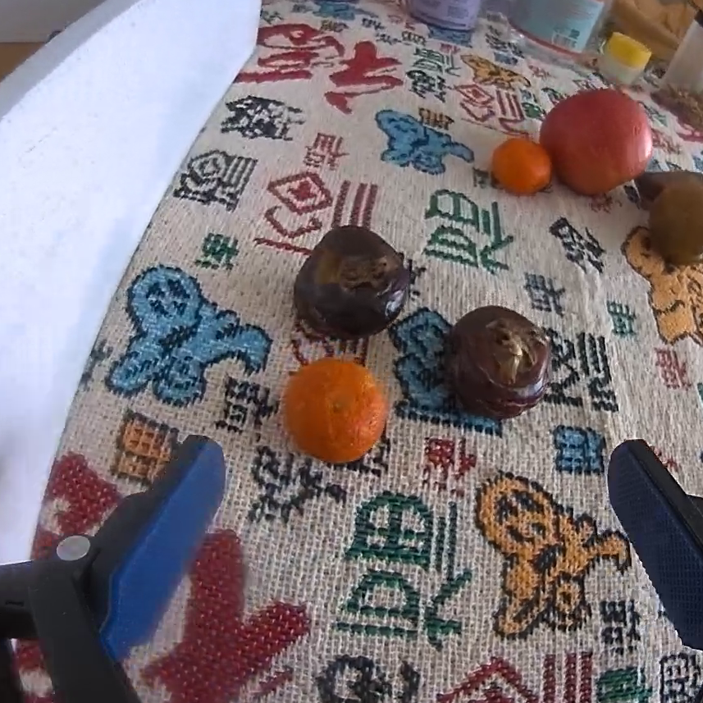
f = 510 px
Out of the small orange at (335, 408) and the big red-orange fruit at (594, 134), which is larger in reality?
Answer: big red-orange fruit
Say right or left: which way should the big red-orange fruit at (594, 134) move to be centred horizontally in this photo?
Answer: left
When the big red-orange fruit at (594, 134) is moved to the small orange at (335, 408), does it go right or left in the photo?
Answer: left
With respect to the camera, is the small orange at (335, 408) moved farther or closer when it's brought to the big red-orange fruit at (594, 134)?
Answer: farther
Up or down: where is the big red-orange fruit at (594, 134) in the image relative to the small orange at (335, 408)?
Answer: up
